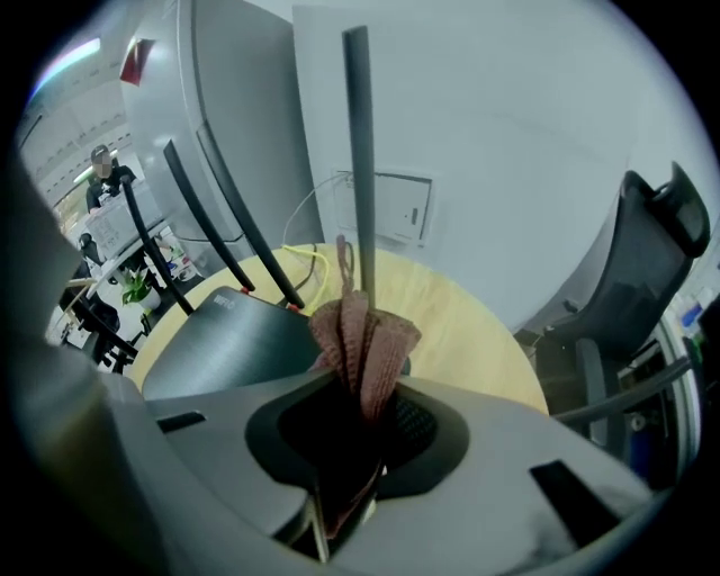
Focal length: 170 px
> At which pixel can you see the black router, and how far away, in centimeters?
column 219, row 336, 13.9 cm
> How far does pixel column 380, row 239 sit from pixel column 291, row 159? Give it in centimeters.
51.6 cm
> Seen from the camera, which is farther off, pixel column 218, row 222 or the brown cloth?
Pixel column 218, row 222
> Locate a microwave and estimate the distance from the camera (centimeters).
I'd need a view that shows the microwave, and this one doesn't.
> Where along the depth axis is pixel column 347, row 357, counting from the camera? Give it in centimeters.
8.7 cm
